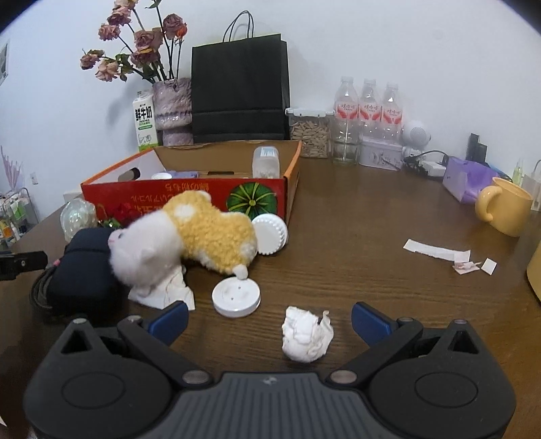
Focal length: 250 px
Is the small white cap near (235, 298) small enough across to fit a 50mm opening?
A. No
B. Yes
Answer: B. Yes
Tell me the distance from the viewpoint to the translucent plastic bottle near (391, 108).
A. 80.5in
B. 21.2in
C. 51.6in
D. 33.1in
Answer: B. 21.2in
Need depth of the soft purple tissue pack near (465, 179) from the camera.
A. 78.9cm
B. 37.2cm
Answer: B. 37.2cm
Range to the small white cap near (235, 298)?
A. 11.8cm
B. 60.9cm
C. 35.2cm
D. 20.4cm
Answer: D. 20.4cm
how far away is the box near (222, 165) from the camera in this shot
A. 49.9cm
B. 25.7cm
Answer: A. 49.9cm
